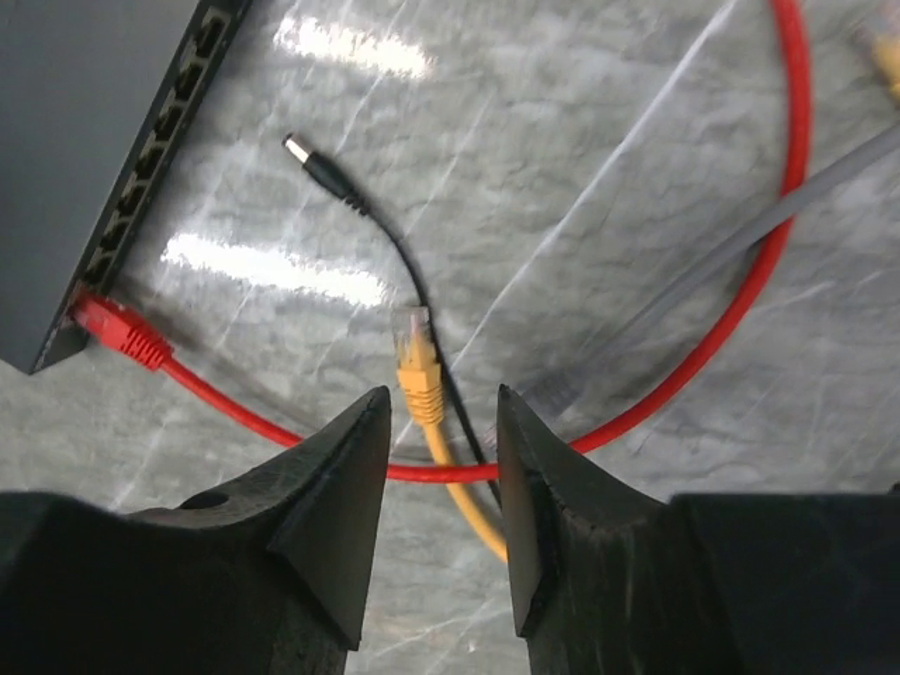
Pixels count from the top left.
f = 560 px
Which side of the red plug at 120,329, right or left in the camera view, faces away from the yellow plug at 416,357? left
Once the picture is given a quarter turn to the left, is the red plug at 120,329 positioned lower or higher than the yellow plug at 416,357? lower
